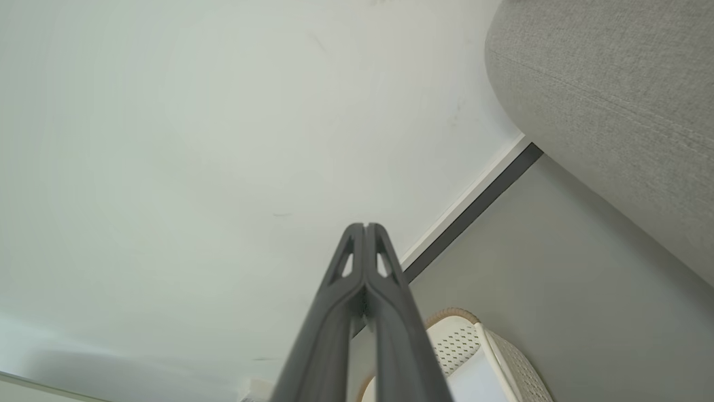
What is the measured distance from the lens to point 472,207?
717 mm

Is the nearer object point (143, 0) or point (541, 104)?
point (541, 104)

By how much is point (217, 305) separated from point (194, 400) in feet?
1.544

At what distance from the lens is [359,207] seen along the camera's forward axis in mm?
697

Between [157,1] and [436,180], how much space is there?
1.804 feet

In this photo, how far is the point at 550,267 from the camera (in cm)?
54.1

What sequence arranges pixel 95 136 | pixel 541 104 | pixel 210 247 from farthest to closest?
pixel 210 247
pixel 95 136
pixel 541 104

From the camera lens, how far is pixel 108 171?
0.605 meters

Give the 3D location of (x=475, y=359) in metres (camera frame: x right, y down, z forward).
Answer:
(0.195, 0.262, 0.526)

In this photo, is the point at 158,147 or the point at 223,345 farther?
the point at 223,345

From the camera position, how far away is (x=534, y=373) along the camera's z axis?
462 millimetres

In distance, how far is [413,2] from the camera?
1.656ft

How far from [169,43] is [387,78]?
0.342m

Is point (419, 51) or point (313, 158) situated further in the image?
point (313, 158)

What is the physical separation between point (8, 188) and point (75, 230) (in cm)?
13.0

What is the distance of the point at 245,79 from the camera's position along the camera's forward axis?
54.3cm

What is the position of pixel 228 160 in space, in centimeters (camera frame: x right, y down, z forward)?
(-23.7, -7.5, 61.5)

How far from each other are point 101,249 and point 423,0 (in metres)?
0.785

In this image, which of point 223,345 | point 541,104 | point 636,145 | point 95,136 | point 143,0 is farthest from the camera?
point 223,345

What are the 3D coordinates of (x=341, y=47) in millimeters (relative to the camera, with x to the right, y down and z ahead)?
(-26, -244, 531)

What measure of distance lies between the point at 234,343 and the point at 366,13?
85.6 cm

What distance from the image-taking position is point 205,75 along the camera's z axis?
0.535 m

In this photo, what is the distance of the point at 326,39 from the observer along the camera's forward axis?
0.522 meters
